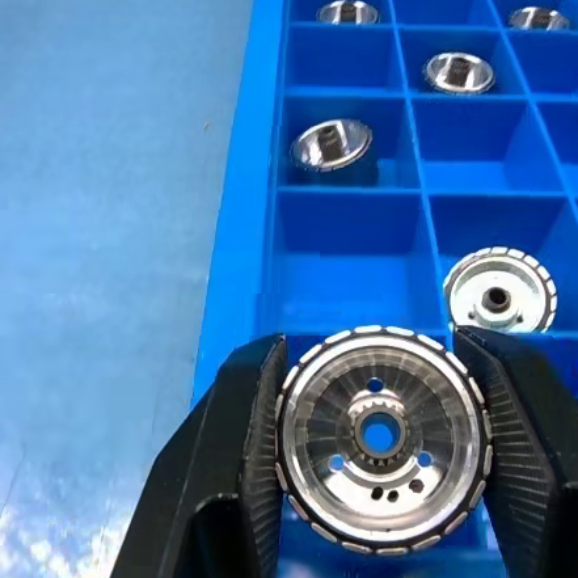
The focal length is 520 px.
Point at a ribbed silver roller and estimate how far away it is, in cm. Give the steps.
Position in the image: (376, 494)
Endpoints: (384, 328), (384, 555)
Apparent size = 555 - 328 = 227 px
Real size ≈ 3.8 cm
Distance from the camera = focal length · real size / apparent size = 520 · 3.8 / 227 = 8.7 cm
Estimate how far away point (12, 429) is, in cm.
16.2
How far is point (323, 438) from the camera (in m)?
0.093
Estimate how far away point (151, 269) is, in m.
0.200
